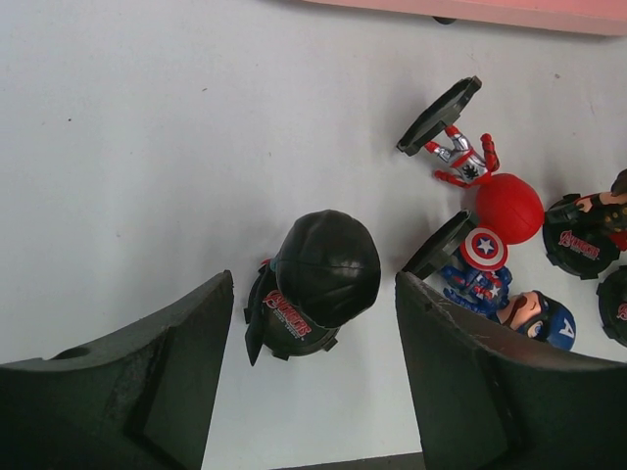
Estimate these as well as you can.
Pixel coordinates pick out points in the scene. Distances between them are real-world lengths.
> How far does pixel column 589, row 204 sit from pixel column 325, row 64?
Somewhere around 18.8 cm.
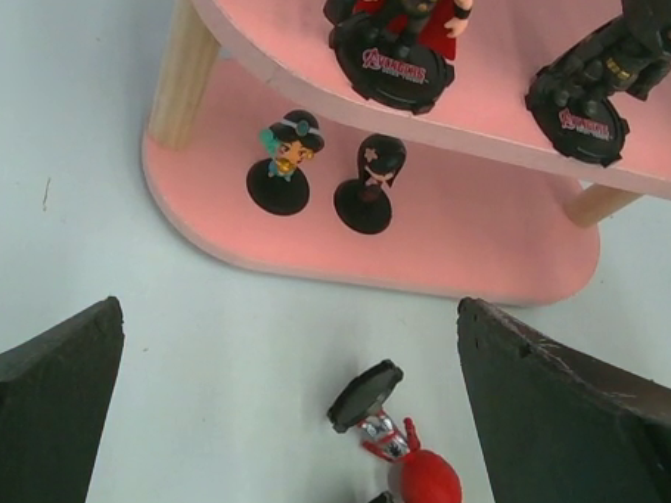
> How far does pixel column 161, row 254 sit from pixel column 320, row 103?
Somewhere around 18.8 cm.
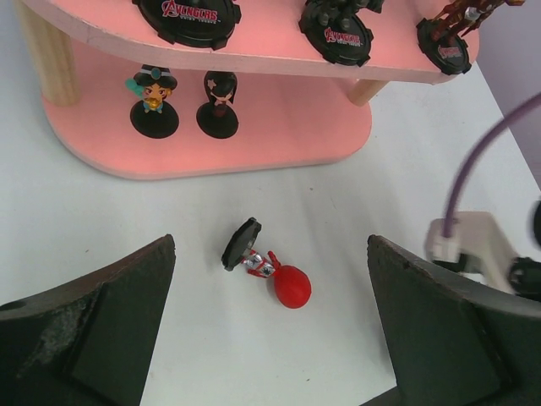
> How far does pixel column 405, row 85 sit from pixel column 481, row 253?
Somewhere around 43.6 cm.
